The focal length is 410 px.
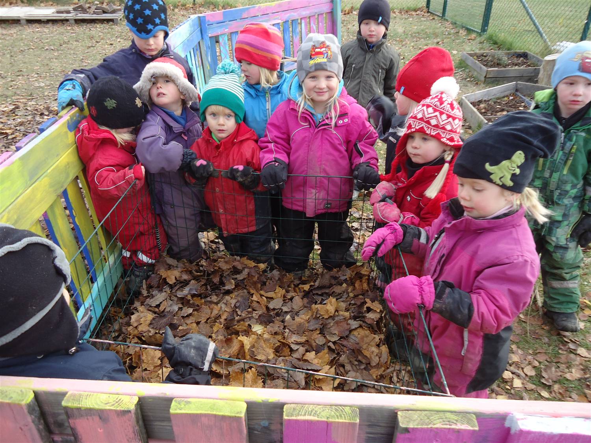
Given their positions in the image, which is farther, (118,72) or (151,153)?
(118,72)

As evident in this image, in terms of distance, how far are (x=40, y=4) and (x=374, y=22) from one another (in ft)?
56.6

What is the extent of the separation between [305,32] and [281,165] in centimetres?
541

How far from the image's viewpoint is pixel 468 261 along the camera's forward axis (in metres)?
2.15

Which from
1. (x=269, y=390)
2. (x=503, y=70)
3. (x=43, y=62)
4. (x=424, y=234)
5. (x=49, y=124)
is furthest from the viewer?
(x=43, y=62)

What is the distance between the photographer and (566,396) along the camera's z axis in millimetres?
3121

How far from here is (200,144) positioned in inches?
140

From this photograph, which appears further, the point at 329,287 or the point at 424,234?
the point at 329,287

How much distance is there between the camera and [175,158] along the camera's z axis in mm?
3277

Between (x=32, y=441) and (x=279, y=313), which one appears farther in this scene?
(x=279, y=313)

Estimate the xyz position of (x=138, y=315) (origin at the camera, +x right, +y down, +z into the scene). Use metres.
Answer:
(-1.29, 0.77, 3.36)

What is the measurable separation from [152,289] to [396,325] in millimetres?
2153

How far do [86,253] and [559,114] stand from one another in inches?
153

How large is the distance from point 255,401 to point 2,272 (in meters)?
1.00

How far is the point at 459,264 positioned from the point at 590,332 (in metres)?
2.35

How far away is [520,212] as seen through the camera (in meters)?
2.04

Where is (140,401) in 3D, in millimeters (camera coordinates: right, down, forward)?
(-515, 600, 1364)

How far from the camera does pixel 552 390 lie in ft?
10.4

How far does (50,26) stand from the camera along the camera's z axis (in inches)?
558

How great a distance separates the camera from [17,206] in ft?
8.31

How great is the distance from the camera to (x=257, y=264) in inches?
157

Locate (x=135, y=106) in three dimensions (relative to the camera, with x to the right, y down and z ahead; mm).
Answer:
(-1261, -908, 3230)

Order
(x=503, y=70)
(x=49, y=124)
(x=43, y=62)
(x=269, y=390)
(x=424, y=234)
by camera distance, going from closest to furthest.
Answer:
(x=269, y=390) → (x=424, y=234) → (x=49, y=124) → (x=503, y=70) → (x=43, y=62)
